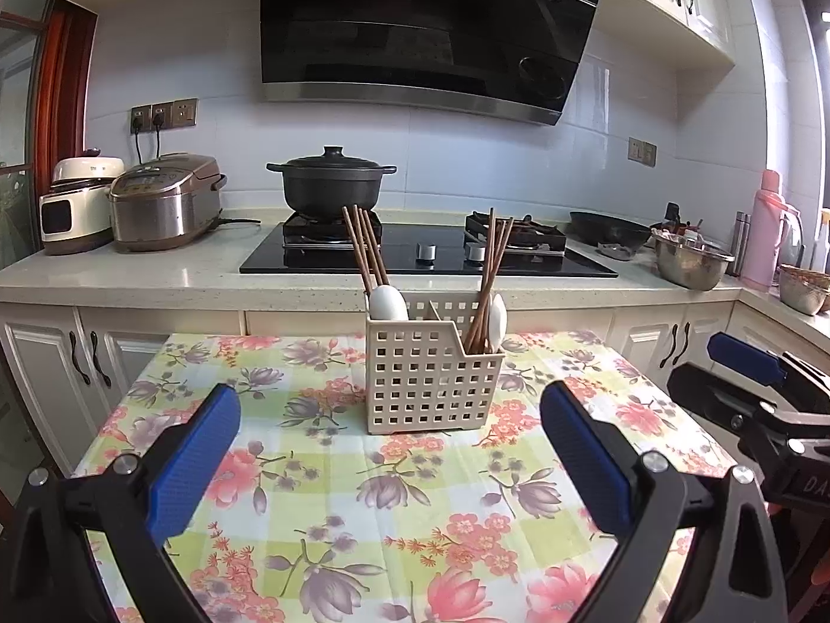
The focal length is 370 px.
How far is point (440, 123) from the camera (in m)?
1.054
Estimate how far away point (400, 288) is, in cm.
57.8
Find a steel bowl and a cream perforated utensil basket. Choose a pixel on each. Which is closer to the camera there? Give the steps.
Steel bowl: pixel (689, 264), depth: about 66.5 cm
Cream perforated utensil basket: pixel (423, 385), depth: about 37.0 cm
Compare the depths: 37.0 < 66.5
Answer: cream perforated utensil basket
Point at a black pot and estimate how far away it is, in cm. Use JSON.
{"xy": [324, 184], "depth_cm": 72.2}
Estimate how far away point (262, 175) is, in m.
1.039
